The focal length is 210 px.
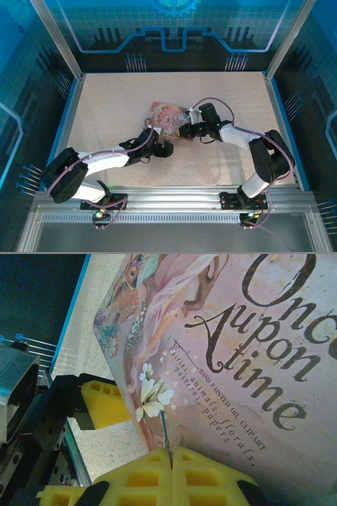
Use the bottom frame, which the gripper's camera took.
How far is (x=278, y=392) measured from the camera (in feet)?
0.243

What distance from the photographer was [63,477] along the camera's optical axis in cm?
18.4

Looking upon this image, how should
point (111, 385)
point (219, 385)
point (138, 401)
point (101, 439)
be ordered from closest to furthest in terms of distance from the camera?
point (219, 385) → point (138, 401) → point (111, 385) → point (101, 439)

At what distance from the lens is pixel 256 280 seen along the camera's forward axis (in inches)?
3.43

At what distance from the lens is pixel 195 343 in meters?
0.106

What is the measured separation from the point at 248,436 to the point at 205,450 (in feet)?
0.072

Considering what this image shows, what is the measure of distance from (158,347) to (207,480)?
8.1 cm

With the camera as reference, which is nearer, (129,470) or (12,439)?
(129,470)

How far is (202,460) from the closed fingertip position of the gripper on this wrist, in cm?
2.0

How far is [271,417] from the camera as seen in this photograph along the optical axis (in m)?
0.074

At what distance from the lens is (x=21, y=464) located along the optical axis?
149 mm

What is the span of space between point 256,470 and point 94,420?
176 mm

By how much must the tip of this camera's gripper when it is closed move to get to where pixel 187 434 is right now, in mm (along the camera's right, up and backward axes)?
(8, 9, -7)

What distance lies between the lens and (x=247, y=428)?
0.261 feet

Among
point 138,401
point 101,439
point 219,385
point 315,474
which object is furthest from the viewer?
point 101,439

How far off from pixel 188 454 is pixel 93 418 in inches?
6.04

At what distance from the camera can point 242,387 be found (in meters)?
0.084

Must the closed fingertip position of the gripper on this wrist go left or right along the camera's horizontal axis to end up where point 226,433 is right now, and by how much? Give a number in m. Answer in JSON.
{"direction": "right", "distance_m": 0.022}

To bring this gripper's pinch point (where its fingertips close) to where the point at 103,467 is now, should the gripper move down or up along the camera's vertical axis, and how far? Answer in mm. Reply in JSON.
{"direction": "down", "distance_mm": 94}

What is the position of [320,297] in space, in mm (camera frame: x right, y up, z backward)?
(51, 29, -69)

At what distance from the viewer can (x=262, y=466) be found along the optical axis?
0.073 metres

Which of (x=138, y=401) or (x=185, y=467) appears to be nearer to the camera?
(x=185, y=467)

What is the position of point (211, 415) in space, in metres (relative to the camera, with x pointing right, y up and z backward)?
(0.019, -0.015, -0.093)

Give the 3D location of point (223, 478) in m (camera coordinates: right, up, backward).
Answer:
(0.017, -0.031, -0.065)

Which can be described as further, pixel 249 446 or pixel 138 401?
pixel 138 401

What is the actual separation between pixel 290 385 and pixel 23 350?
141 mm
